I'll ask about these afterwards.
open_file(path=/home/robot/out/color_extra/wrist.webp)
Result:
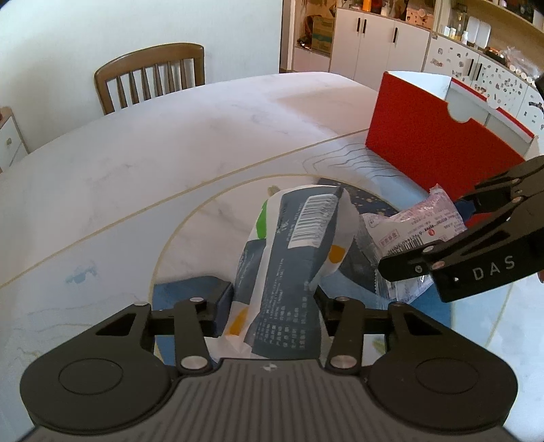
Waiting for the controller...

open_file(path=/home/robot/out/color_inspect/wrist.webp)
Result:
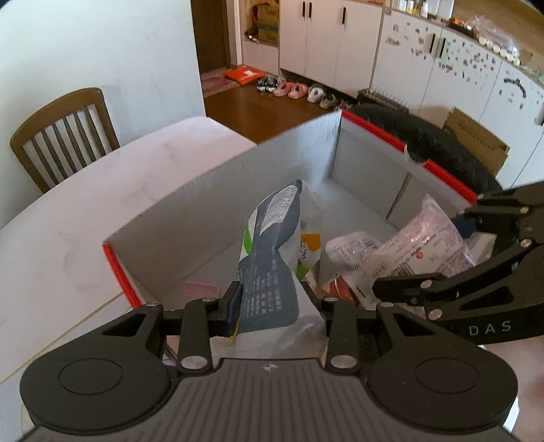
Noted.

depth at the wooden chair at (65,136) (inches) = 28.1
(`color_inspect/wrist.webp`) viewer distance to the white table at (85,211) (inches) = 12.1
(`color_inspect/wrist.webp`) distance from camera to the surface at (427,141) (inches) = 15.0
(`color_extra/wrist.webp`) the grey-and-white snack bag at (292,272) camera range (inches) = 4.2
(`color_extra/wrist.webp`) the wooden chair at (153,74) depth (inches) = 32.4
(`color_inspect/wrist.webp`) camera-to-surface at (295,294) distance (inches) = 3.9
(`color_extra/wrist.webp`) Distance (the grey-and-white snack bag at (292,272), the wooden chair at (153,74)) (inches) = 41.8
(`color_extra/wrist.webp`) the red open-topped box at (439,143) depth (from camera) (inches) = 8.5
